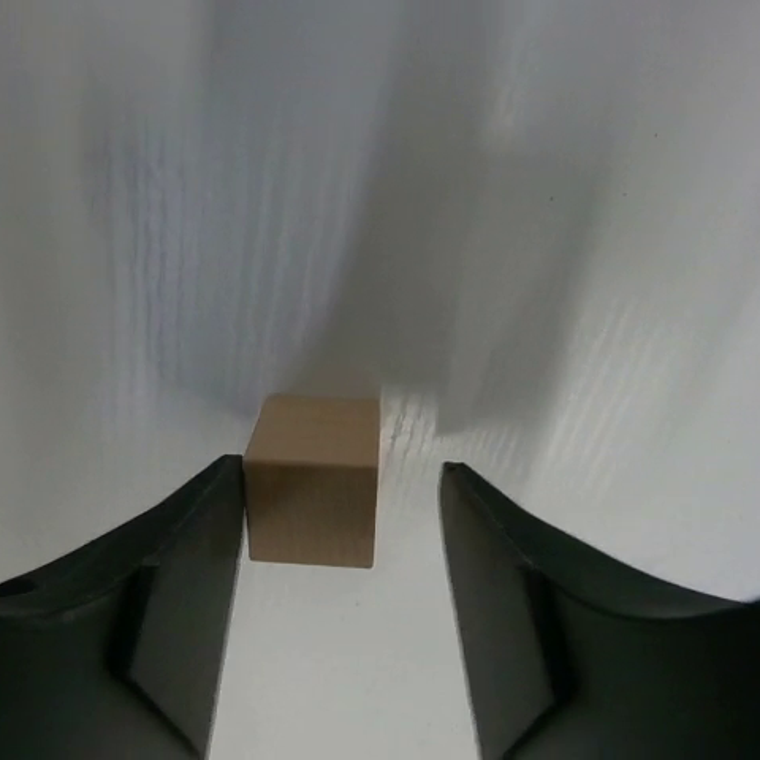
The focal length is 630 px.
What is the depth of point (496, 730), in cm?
9.6
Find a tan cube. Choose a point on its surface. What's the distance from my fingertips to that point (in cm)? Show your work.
Where the fingertips would meet: pixel (337, 478), depth: about 14.9 cm
Tan cube: pixel (311, 466), depth: about 13.3 cm
Ahead = object depth - fingertip depth = 13.3 - 14.9 = -1.6 cm
Right of the fingertips: about -0.5 cm
Down from the fingertips: about -0.5 cm
Distance = sqrt(ahead^2 + right^2 + down^2) = sqrt((-1.6)^2 + (-0.5)^2 + (-0.5)^2) = 1.7 cm
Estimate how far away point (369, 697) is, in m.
0.208
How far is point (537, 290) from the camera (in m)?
0.141
